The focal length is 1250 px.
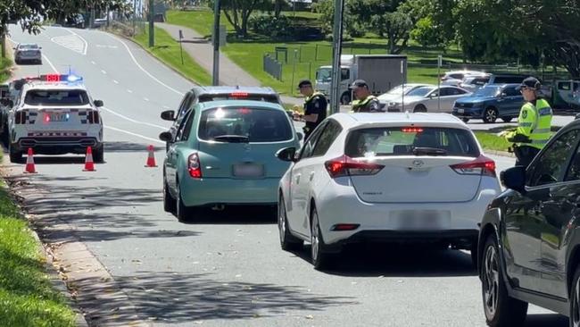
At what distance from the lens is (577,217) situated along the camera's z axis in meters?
7.25

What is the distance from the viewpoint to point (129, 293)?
1095 centimetres

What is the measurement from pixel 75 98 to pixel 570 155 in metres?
21.6

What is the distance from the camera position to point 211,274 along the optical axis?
12.1 meters

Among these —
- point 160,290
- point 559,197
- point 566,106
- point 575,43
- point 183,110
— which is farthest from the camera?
point 566,106

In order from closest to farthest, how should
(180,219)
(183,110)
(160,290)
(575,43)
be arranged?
(160,290) → (180,219) → (183,110) → (575,43)

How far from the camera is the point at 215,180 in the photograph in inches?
647

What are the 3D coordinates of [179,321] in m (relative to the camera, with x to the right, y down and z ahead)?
(-0.85, 1.22, 9.64)

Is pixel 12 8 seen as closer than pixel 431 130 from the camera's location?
No

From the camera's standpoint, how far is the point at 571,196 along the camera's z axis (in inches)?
295

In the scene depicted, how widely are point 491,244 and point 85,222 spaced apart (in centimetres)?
879

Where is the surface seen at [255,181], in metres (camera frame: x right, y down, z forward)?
(-0.46, 0.24, 16.59)

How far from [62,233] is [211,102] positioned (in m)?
3.19

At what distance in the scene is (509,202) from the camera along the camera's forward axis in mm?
8812

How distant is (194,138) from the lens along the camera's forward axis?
16734 millimetres

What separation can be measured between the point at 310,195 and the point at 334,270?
2.55 feet

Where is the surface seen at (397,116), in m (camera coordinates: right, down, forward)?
(1.07, -0.46, 12.37)

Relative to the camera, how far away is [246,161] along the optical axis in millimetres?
16562

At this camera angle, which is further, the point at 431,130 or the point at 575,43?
the point at 575,43

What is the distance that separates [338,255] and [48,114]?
16427 mm

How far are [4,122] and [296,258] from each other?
23657 millimetres

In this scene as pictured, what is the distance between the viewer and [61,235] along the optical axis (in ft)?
50.1

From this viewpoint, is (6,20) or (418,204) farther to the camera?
(6,20)
